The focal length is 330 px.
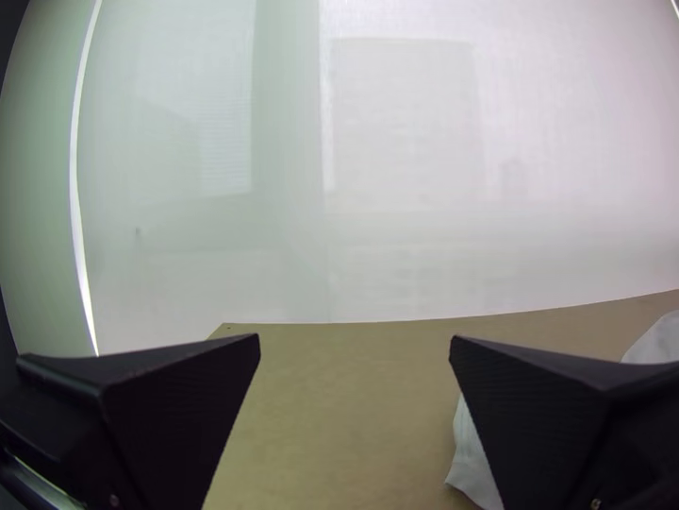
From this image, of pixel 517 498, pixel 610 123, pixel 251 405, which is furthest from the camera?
pixel 610 123

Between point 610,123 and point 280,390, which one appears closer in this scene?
point 280,390

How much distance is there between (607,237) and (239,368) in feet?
2.528

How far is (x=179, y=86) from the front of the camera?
541mm

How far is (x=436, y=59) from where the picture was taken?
0.514 m

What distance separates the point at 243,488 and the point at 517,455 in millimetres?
232

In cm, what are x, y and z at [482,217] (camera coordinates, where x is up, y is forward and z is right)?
(6.9, 55.2, 25.9)

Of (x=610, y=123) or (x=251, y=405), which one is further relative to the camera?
(x=610, y=123)

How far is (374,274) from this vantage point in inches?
22.54

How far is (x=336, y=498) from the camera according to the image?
0.196 meters

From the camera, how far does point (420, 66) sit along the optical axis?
20.40 inches

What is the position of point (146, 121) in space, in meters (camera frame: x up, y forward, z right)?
(0.279, 0.553, -0.406)

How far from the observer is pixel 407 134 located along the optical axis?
1.768ft

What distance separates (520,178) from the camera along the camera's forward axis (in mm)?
538

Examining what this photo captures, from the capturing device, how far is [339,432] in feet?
0.924

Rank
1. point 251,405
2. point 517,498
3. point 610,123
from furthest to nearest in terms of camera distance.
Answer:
point 610,123, point 251,405, point 517,498

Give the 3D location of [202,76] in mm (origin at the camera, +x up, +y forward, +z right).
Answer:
(353, 537, -277)

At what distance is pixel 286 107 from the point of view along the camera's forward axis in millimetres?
540

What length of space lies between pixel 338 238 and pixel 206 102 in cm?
37.1

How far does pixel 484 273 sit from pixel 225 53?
2.166 feet

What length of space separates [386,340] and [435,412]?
0.197 m

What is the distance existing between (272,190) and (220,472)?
455 millimetres

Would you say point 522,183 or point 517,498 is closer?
point 517,498
